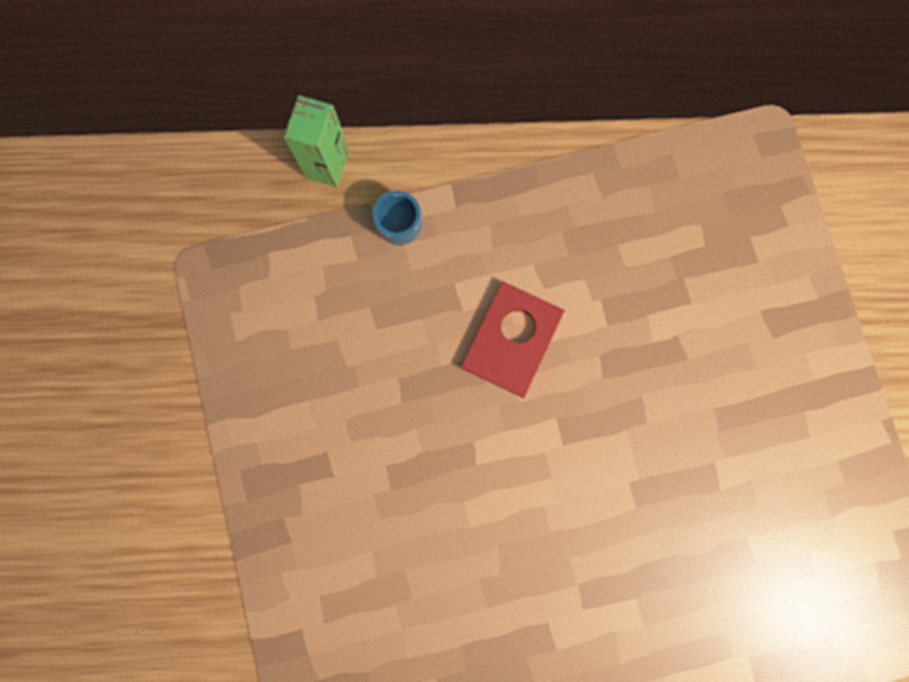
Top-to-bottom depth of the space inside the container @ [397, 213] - 2.4 cm
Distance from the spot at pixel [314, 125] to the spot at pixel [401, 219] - 10.4 cm
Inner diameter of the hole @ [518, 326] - 2.7 cm
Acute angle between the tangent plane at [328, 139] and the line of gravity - 1°
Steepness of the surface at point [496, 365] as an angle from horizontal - 0°
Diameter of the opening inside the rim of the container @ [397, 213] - 3.0 cm
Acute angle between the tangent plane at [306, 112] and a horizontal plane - 0°
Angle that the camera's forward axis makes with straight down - 8°
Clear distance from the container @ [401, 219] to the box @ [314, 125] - 4.1 cm
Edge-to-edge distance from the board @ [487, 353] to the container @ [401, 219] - 7.6 cm
